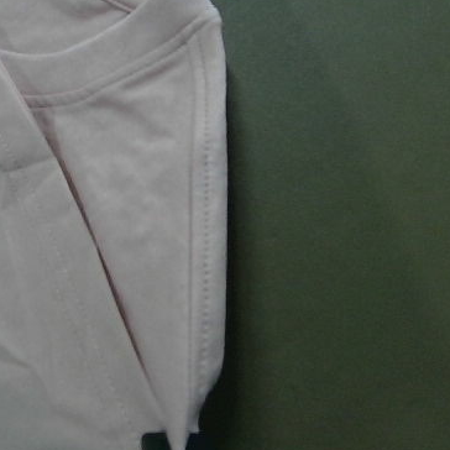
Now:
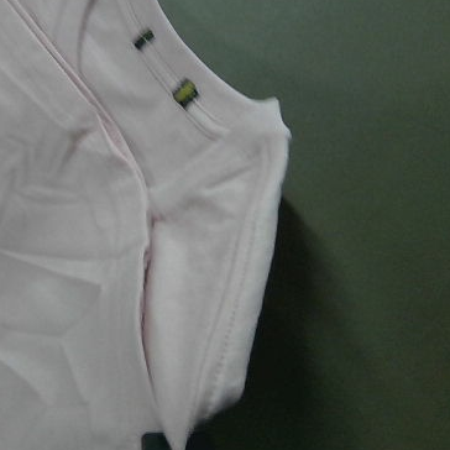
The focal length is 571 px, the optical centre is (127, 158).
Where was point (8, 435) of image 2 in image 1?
out of view
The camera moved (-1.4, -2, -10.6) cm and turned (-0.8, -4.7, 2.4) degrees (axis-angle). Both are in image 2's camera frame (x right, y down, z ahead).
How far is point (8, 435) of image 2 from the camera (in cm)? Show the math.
Match in image 1: out of view, so can't triangulate
Depth by eye ≈ 31.6 cm
